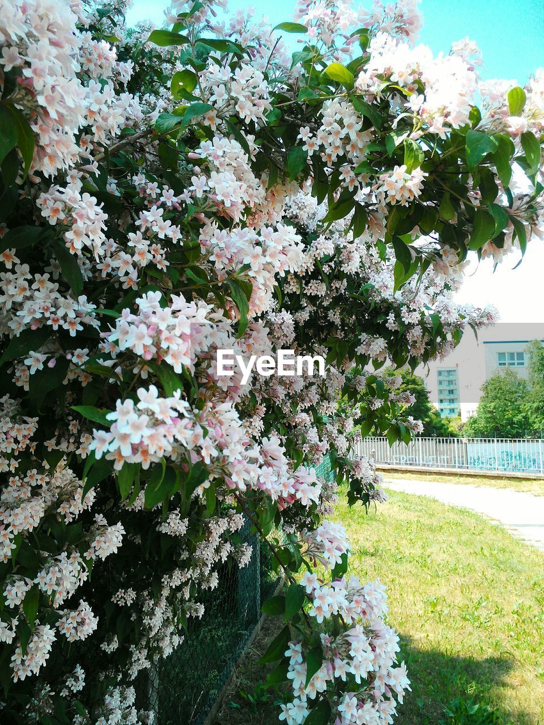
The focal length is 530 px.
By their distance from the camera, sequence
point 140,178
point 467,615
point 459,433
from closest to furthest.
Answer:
point 140,178 → point 467,615 → point 459,433

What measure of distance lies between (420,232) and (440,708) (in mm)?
3168

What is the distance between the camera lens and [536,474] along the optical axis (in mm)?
15594

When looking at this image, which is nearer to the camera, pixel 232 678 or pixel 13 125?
pixel 13 125

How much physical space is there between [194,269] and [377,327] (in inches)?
85.3

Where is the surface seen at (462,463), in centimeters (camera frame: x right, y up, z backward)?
(638, -337, -1786)

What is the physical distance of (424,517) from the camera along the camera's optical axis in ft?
30.1

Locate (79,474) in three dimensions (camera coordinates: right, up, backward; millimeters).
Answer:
(-567, -330, -1573)

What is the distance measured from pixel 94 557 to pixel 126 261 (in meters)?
0.97

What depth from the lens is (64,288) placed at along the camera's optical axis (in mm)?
1135

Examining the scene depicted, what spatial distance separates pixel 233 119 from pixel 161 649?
2.15m

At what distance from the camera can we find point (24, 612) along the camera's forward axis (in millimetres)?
1296

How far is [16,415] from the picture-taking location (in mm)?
1183

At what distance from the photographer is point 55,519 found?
147 centimetres

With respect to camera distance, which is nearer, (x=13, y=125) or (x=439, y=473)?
(x=13, y=125)

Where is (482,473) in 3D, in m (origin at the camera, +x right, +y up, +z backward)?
(6.49, -3.43, -16.45)

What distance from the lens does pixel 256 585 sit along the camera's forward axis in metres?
4.09

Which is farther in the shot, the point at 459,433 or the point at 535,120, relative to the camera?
the point at 459,433

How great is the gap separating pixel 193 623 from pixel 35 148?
2915 millimetres

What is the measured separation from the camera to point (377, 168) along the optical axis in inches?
52.1

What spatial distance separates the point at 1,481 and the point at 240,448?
2.61ft

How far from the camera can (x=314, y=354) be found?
11.2 ft

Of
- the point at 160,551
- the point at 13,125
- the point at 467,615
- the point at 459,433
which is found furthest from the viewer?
the point at 459,433
